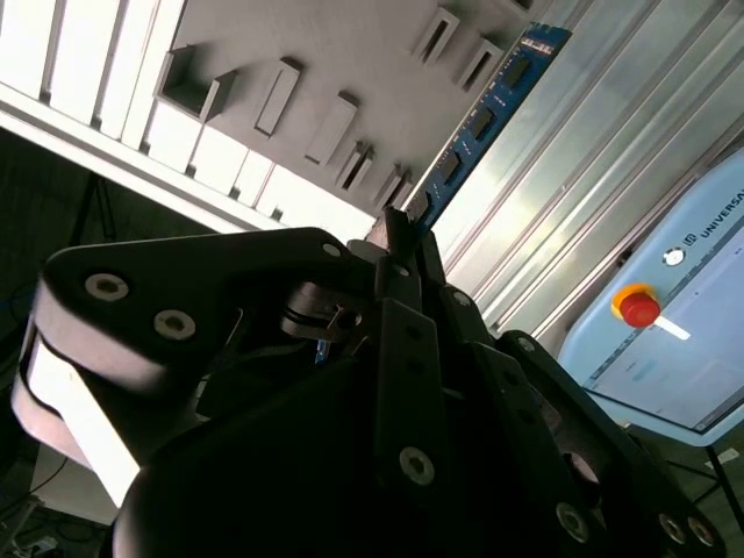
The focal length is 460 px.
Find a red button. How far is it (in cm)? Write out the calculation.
Pixel: (639, 308)
Endpoints: (626, 297), (653, 323)
Size in pixels = sqrt((653 - 626)**2 + (323 - 297)**2) = 37 px
True size ~ 3.0 cm
Depth = focal length * true size / size in pixels = 460 * 3.0 / 37 = 37.3 cm
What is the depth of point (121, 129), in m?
0.367
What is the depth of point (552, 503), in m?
0.070
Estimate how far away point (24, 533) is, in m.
2.029
